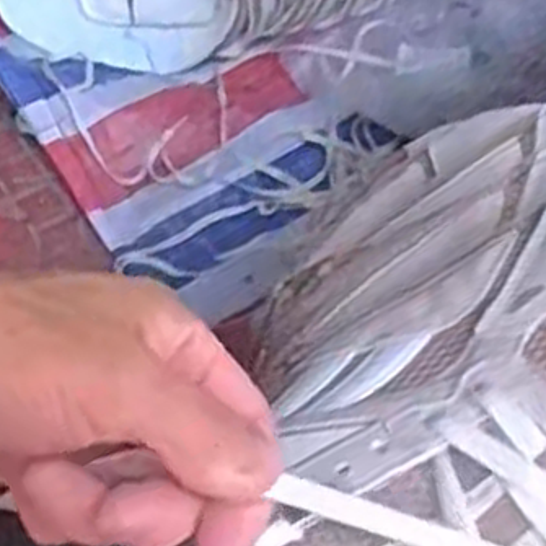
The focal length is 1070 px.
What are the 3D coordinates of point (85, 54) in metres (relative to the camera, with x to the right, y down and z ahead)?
(-0.190, -0.222, 1.065)

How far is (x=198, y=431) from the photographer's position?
0.258m

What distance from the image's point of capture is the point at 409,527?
0.283m

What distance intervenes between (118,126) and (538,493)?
78.3 centimetres

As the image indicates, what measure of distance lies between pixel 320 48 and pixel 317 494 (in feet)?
2.772

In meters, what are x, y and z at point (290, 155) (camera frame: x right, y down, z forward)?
(0.017, -0.112, 1.017)

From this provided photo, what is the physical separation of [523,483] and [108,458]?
0.109m

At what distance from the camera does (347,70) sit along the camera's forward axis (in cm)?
104.9

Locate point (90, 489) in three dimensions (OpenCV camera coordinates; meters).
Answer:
(-0.044, 0.052, 0.263)

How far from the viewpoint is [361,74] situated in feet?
3.446

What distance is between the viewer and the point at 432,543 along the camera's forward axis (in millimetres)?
283

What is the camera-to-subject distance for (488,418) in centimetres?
30.0

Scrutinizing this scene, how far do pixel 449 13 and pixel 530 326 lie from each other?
32.26 inches

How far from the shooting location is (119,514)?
0.864ft

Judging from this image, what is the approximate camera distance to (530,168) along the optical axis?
1.233ft

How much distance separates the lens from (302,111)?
1.039 m
